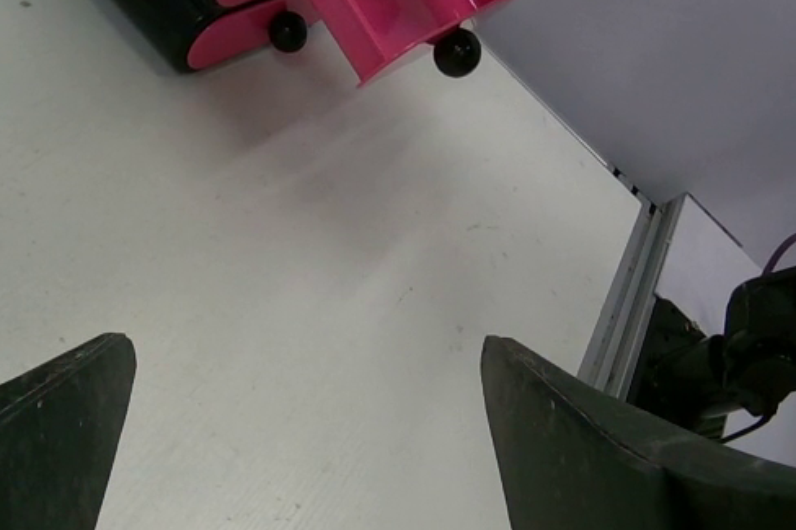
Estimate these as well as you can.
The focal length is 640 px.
the round black knob at 457,53 width, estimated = 29mm
